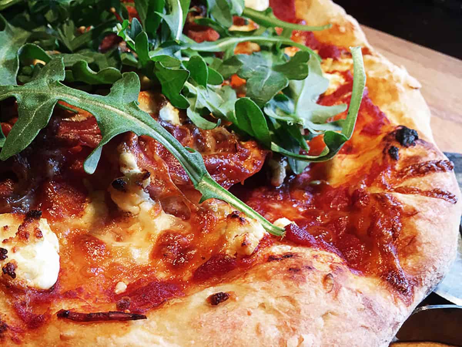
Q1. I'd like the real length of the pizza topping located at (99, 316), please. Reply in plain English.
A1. Maybe 2.9 cm.

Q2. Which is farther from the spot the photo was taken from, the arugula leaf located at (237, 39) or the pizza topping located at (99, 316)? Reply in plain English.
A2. That would be the arugula leaf.

